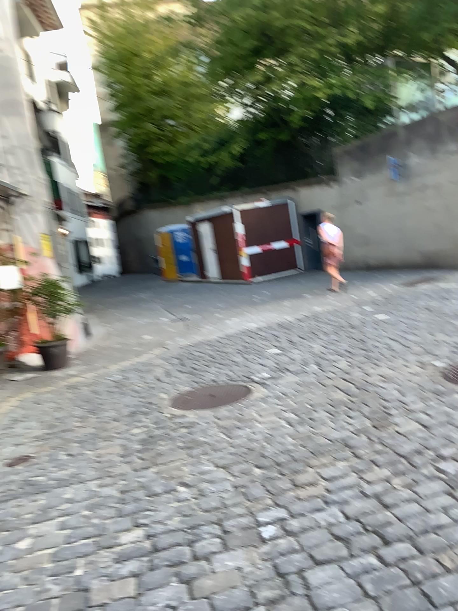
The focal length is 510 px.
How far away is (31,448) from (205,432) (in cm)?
132

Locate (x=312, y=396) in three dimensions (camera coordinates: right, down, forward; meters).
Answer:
(0.65, 0.75, 3.92)

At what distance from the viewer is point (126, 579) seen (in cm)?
204

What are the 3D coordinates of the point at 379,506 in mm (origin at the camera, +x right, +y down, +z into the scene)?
(681, 931, 2279)

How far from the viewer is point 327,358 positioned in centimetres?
496

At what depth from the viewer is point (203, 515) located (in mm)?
2436

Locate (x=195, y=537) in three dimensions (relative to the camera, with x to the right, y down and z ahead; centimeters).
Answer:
(-14, 106, 226)

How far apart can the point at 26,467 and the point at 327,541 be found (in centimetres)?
218

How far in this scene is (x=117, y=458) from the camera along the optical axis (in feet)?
10.8

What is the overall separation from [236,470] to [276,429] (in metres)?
0.59

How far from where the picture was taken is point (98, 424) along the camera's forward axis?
13.3 feet

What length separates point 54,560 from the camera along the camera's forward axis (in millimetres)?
2254

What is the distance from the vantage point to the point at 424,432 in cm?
295

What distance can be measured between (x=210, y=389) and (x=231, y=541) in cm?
235

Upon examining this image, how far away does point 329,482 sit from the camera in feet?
8.43

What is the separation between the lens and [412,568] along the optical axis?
1.86 meters
